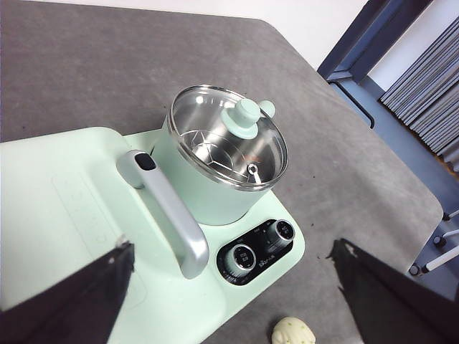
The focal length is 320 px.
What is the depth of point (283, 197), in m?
0.587
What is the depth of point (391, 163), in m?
0.873
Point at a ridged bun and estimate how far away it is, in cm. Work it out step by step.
Position in the image: (292, 332)
Edges: (273, 330), (310, 330)
Size in pixels = 310 - 273 = 37 px
Physical size ≈ 4.8 cm
Depth = focal length * physical size / size in pixels = 320 * 4.8 / 37 = 41.5 cm
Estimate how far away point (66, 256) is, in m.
0.276
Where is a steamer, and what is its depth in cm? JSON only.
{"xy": [208, 201], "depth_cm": 36.5}
